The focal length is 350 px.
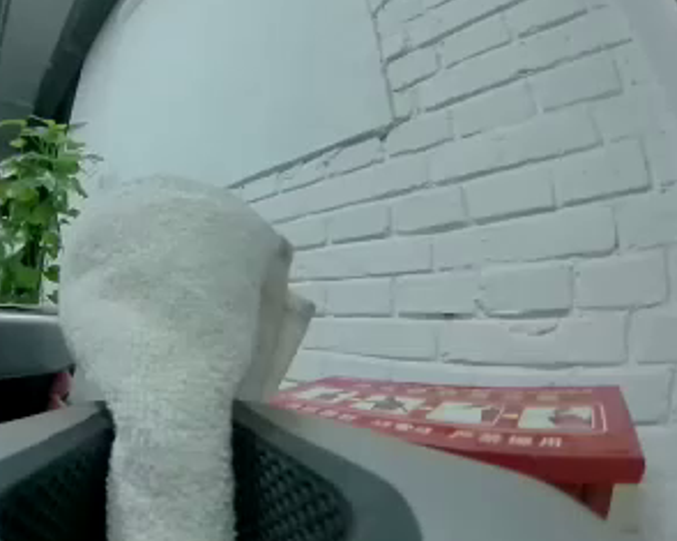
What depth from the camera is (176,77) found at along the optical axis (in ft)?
3.633

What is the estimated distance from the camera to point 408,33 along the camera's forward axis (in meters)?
0.592

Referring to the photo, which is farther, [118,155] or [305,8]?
[118,155]

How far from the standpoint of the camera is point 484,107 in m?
0.521

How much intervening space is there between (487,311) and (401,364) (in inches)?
5.72

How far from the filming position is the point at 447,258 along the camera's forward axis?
1.778 feet

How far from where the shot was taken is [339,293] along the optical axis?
636 millimetres

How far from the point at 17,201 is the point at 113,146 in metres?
0.661

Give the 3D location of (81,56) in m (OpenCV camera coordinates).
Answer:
(-2.212, -2.044, 2.230)

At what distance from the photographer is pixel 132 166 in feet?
4.127

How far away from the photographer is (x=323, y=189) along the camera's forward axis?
679 mm

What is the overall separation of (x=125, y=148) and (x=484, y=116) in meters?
1.489

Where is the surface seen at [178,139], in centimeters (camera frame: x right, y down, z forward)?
(-51.5, -45.1, 103.5)

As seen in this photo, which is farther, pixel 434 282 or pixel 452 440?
pixel 434 282

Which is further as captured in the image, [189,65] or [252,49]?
[189,65]

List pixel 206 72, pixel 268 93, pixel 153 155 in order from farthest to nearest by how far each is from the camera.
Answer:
pixel 153 155
pixel 206 72
pixel 268 93

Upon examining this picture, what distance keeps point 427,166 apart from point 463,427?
1.294 feet

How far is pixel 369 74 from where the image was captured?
635 millimetres

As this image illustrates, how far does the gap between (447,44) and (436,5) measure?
0.090 meters

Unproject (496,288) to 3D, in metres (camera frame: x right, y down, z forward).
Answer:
(0.214, 0.026, 0.501)

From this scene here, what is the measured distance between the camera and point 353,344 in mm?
611

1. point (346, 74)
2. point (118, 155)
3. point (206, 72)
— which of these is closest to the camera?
point (346, 74)

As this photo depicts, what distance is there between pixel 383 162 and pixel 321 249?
0.192m
